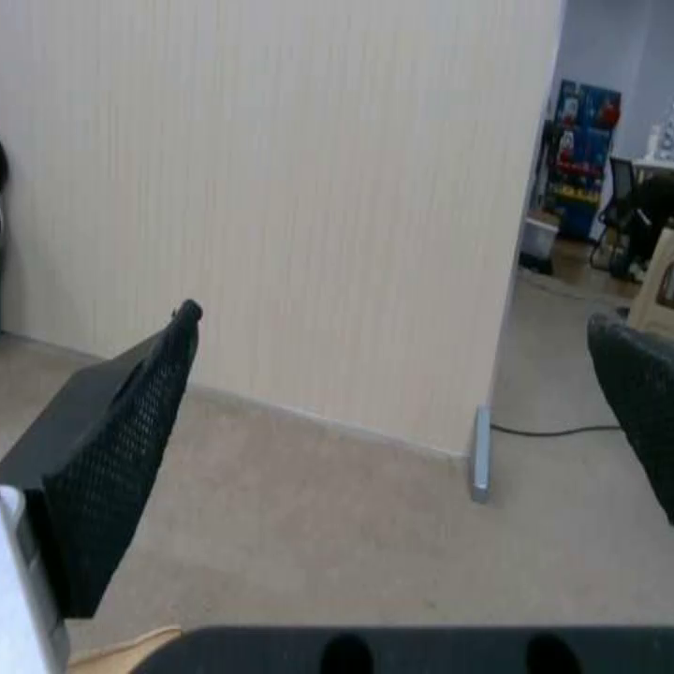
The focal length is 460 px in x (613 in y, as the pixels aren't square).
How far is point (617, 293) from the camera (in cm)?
358.8
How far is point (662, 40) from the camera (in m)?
5.783
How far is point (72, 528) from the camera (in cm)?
7.1
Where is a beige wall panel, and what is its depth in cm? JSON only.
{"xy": [303, 188], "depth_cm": 99.9}
